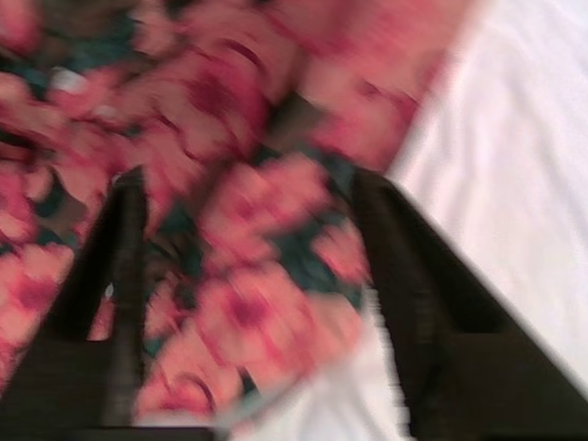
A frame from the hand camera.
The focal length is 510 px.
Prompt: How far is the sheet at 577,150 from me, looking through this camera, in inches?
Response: ~24.2 inches

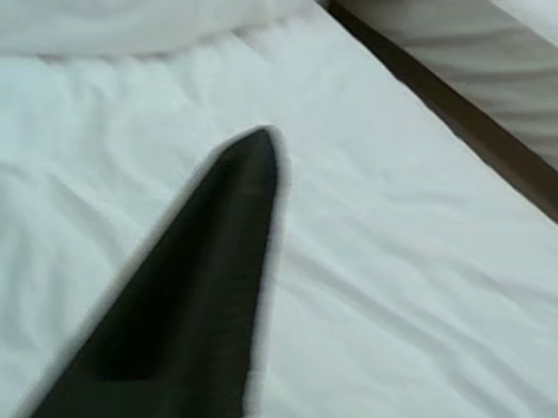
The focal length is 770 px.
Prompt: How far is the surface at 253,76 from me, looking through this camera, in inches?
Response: ~36.0 inches

